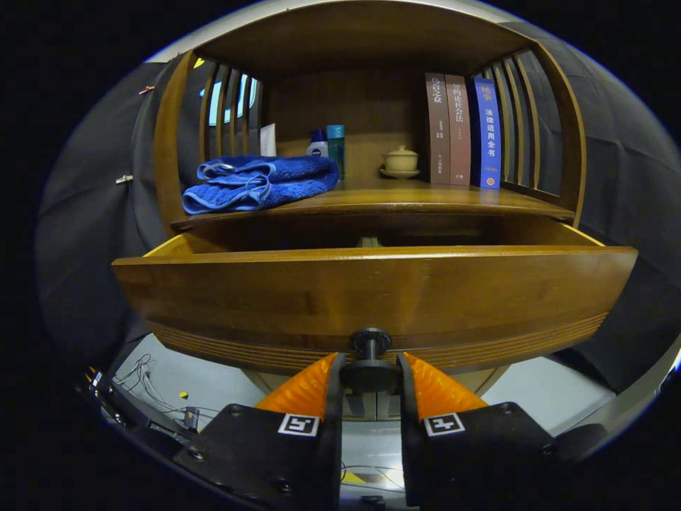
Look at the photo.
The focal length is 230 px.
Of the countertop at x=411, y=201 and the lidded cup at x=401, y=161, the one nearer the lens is the countertop.
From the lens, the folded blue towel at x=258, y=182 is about 23.7 cm away.
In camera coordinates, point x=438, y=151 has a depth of 33.1 cm.
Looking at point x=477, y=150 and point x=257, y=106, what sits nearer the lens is point x=477, y=150.
